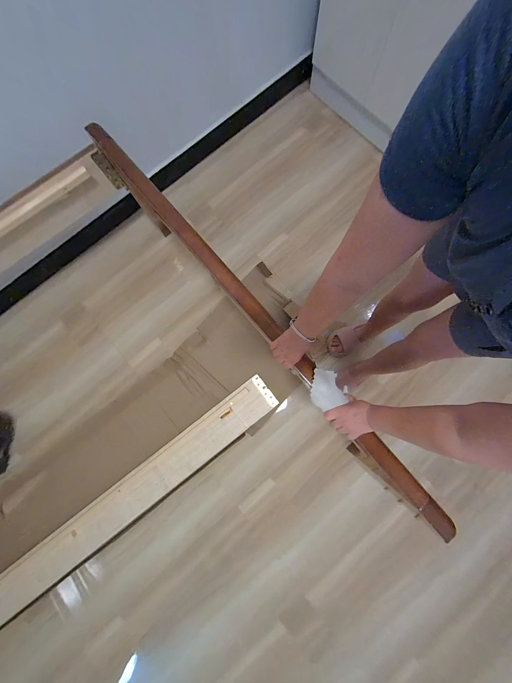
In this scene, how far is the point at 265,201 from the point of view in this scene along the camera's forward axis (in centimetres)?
129.5

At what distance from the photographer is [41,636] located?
37.58 inches

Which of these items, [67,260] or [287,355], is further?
[67,260]

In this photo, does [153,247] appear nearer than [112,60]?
No

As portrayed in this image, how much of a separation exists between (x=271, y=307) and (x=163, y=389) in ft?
1.988

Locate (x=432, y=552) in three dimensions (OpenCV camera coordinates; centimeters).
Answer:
(72.9, 87.1, 96.9)

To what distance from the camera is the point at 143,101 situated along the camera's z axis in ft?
3.284

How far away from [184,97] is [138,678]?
2374mm

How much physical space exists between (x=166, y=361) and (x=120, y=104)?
1114 mm

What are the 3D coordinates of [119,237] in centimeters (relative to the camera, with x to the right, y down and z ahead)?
(-74.0, -56.5, 127.2)

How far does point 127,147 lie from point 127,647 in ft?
7.341

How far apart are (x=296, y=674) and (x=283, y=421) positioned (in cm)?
94.8

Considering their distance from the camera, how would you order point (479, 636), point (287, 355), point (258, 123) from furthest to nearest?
point (258, 123)
point (479, 636)
point (287, 355)

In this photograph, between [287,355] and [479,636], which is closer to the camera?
[287,355]

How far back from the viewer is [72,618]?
38.00 inches

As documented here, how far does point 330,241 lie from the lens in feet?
4.184

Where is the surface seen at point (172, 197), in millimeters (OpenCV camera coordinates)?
(-451, -779, 1272)

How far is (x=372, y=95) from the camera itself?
1.297 meters

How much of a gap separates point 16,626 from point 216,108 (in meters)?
2.506

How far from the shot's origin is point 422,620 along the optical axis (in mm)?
961

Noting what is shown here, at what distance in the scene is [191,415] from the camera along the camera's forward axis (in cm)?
102.2

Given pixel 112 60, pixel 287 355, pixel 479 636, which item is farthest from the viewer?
pixel 479 636

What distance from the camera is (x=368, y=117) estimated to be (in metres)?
1.378
